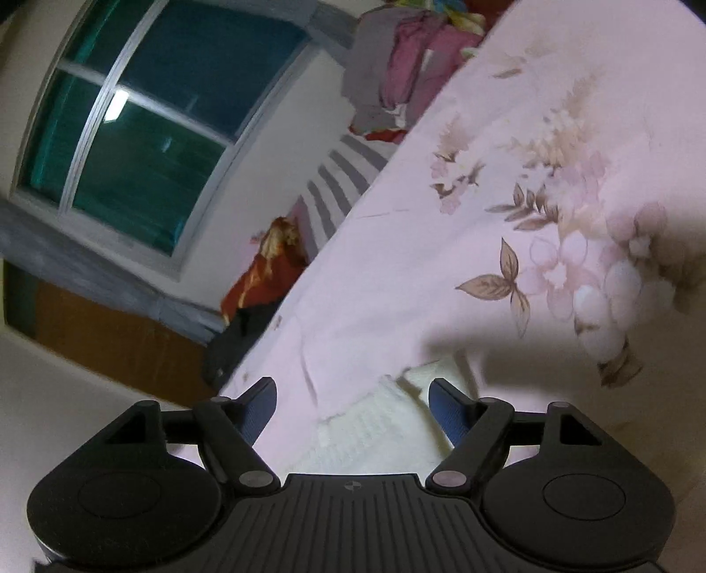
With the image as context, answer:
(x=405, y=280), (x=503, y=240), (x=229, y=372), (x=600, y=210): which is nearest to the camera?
(x=600, y=210)

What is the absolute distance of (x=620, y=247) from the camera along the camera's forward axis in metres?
0.13

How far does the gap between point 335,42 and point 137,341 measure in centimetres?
214.6

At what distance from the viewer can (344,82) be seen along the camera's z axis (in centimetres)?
120.4

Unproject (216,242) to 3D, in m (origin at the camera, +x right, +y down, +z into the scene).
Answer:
(-0.777, -0.360, 1.731)

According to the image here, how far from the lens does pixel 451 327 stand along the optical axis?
0.21 metres

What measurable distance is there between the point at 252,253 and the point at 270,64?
1062 millimetres

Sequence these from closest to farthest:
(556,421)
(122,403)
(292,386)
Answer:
1. (556,421)
2. (292,386)
3. (122,403)

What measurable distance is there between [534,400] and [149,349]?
2345 mm

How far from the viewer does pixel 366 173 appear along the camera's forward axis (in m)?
1.07

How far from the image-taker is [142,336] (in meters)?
1.87

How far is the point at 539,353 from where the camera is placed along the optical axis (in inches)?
6.05

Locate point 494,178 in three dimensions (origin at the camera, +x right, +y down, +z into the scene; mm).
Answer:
(107, -96, 218)

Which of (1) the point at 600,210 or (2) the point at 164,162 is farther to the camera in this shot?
(2) the point at 164,162

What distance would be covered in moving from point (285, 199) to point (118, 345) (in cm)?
154.0

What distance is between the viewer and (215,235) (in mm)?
1708

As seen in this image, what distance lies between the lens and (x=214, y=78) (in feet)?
4.12

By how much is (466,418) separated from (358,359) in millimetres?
180

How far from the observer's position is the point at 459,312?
20.9cm

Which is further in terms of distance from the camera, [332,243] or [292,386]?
[332,243]

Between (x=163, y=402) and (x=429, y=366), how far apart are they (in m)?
2.66

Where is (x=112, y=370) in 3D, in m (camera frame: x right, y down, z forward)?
(-1.815, 0.488, 1.956)

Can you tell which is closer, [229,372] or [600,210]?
[600,210]
